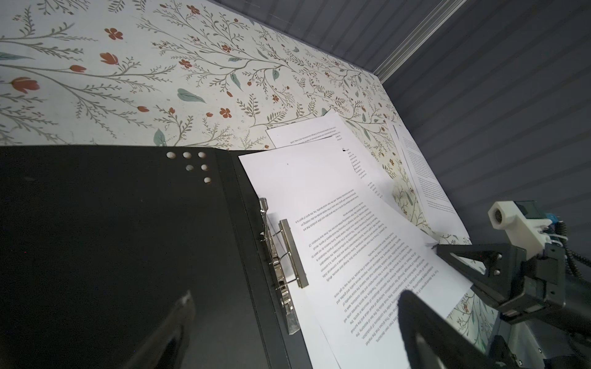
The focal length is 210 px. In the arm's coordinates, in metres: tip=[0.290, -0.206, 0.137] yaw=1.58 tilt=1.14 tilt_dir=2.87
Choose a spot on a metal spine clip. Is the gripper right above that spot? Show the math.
Metal spine clip: at (282, 287)
Where the gripper would land: (221, 319)
Offset right in the image ≈ 0.057 m
Offset up in the image ≈ 0.027 m
Image right, in the arm's axes = (cos(yaw), sin(yaw)) = (cos(1.58), sin(1.58)) = (-0.009, 1.000)
Image up, in the arm's axes = (-sin(yaw), cos(yaw)) = (-1.000, -0.009)
Move = offset right * image right + offset up * image up = 0.057 * (-0.009, 1.000) + 0.027 * (-1.000, -0.009) = (-0.028, 0.057) m
Goal = tip + move = (0.290, -0.206) + (-0.028, 0.057) = (0.262, -0.149) m
Length of the move = sqrt((-0.028)^2 + 0.057^2) = 0.064 m
Lined up (within 0.02 m)? 0.064 >= 0.02, so no
